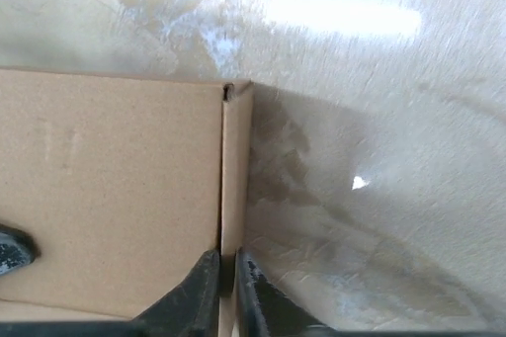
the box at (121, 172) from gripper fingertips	2.0in.
